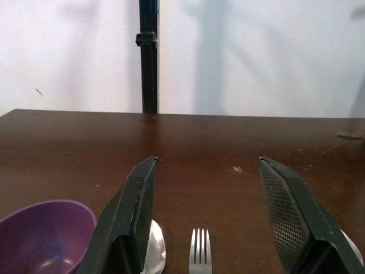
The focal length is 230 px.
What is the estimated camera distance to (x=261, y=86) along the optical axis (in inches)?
34.08

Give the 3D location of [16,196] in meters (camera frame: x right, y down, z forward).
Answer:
(-0.232, 0.087, 0.322)

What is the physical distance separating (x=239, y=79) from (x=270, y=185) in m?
0.81

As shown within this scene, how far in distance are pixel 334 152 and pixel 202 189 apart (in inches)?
12.20

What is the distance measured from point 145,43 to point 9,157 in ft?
1.38

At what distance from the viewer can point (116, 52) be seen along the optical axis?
0.81 metres

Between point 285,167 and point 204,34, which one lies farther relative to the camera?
point 204,34

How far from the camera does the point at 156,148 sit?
0.46 metres

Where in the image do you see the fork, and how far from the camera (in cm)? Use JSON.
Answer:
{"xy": [200, 251], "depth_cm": 24.5}

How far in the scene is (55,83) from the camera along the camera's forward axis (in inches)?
34.02

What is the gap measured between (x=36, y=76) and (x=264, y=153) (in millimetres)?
850

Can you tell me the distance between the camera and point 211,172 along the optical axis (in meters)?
0.39

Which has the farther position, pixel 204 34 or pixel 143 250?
pixel 204 34

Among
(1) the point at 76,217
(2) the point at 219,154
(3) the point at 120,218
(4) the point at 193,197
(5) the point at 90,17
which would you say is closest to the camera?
(3) the point at 120,218

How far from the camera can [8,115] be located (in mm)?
588

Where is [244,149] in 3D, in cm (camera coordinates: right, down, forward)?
(12.6, 3.1, 46.8)

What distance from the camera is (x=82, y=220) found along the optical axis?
22.6 centimetres

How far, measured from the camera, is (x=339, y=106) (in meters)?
0.90
